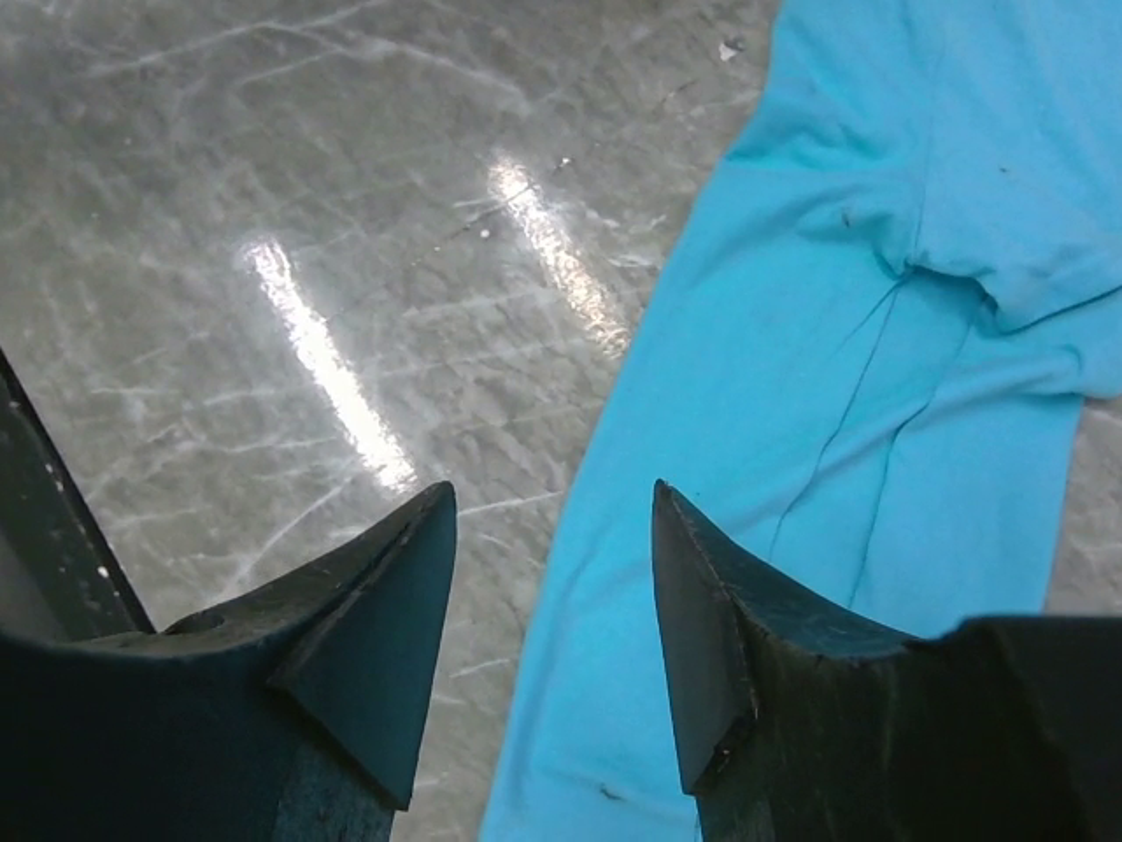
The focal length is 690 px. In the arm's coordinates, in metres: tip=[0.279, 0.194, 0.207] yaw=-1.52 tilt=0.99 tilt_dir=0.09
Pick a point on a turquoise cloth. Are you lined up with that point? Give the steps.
Turquoise cloth: at (882, 325)
Where the gripper would land if it went straight down: (590, 498)
Gap right in the image: about 0.144 m
Gap up in the image: about 0.085 m
Image right, in the arm's axes = (cos(yaw), sin(yaw)) = (cos(-1.52), sin(-1.52)) = (0.051, -0.999)
Image up, in the arm's axes = (-sin(yaw), cos(yaw)) = (0.999, 0.051)
Move = gap right * image right + gap up * image up = 0.144 * (0.051, -0.999) + 0.085 * (0.999, 0.051) = (0.092, -0.140) m
Target = tip + move = (0.279, 0.194) + (0.092, -0.140) = (0.371, 0.054) m
Length of the move = sqrt(0.092^2 + (-0.140)^2) = 0.168 m
Lined up (within 0.02 m)? 0.168 >= 0.02, so no
